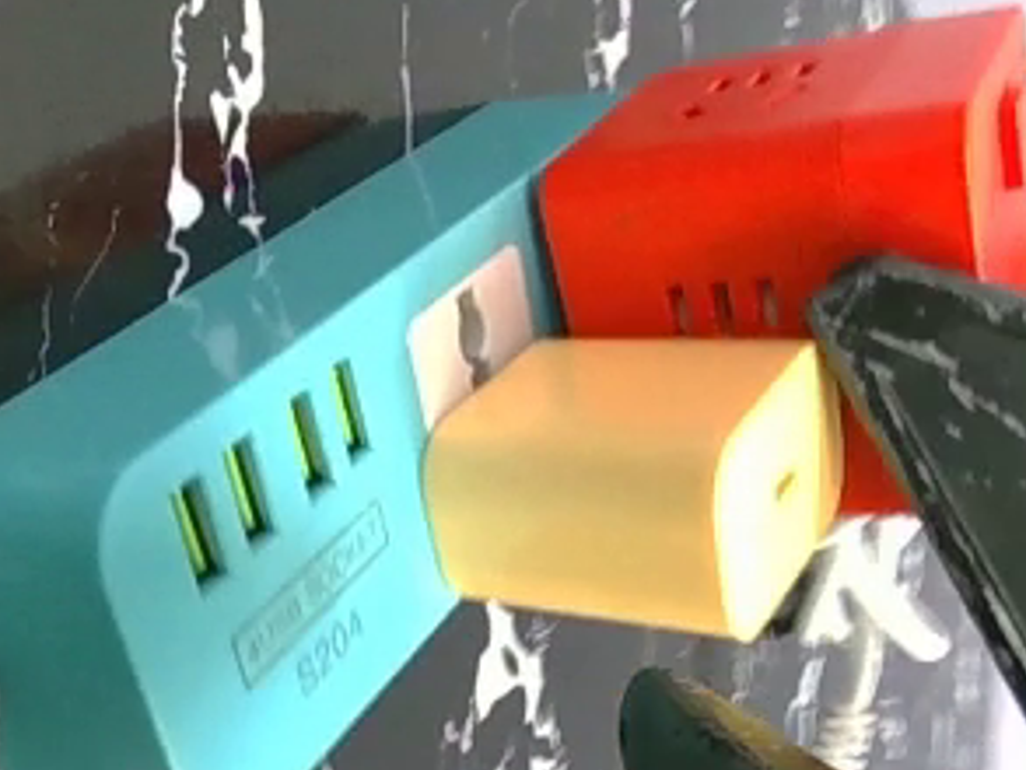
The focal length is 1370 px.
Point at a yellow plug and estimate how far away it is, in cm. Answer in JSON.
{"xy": [639, 481], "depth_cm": 16.8}
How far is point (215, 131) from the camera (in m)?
0.19
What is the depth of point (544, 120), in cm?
22.9
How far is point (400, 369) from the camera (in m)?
0.18
